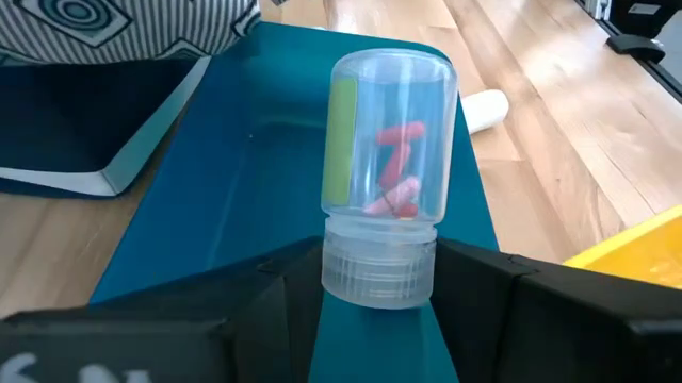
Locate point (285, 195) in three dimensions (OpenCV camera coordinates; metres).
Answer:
(-0.036, 0.000, 0.212)

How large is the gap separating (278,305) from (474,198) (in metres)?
0.111

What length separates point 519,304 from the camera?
0.062 metres

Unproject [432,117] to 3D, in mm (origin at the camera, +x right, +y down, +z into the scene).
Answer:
(23, -21, 92)

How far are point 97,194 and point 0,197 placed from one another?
61 mm

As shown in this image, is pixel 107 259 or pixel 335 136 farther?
pixel 107 259

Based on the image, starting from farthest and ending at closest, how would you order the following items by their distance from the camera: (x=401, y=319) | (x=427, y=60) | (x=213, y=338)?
(x=401, y=319), (x=427, y=60), (x=213, y=338)

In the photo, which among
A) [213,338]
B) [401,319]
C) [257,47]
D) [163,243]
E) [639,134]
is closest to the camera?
[213,338]

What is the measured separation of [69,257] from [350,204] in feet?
0.538

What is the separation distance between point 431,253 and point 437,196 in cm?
1.6

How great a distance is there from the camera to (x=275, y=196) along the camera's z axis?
0.211 meters

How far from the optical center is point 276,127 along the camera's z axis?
244 mm

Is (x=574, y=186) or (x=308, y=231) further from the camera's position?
(x=574, y=186)

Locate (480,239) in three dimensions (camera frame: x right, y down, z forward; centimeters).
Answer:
(5.6, 1.8, 14.0)

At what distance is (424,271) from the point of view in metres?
0.096

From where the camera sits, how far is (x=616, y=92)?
0.334 m

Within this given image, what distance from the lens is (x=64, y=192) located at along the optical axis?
0.590 feet

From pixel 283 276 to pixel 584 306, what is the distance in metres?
0.049

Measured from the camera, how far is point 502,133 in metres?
0.274

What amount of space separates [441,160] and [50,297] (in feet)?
0.615

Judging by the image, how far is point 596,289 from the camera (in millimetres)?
54

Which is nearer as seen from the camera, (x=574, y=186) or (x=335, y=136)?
(x=335, y=136)

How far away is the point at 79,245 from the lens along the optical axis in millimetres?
178
